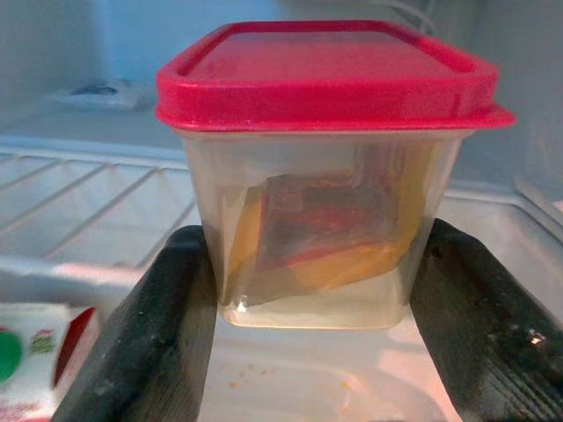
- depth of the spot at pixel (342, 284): 86 millimeters
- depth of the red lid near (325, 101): 57 millimeters
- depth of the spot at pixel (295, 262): 84 millimeters
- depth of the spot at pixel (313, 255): 83 millimeters
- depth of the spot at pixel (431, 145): 63 millimeters
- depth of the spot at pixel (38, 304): 201 millimeters
